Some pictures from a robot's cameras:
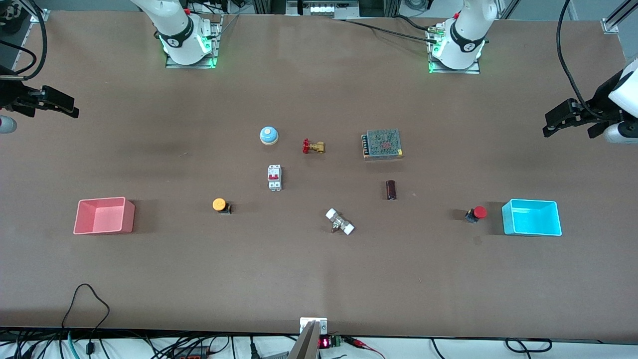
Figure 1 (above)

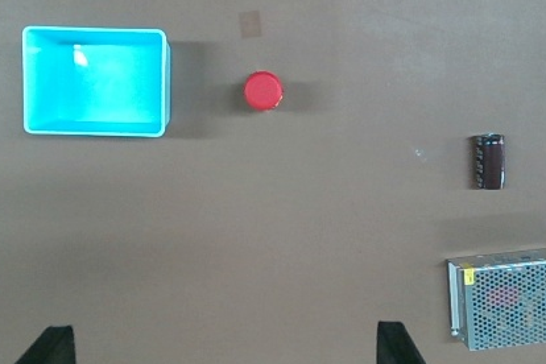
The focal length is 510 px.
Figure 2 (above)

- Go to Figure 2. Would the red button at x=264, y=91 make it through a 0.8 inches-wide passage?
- Nope
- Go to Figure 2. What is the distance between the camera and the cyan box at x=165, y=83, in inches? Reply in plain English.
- Its depth is about 20.7 inches.
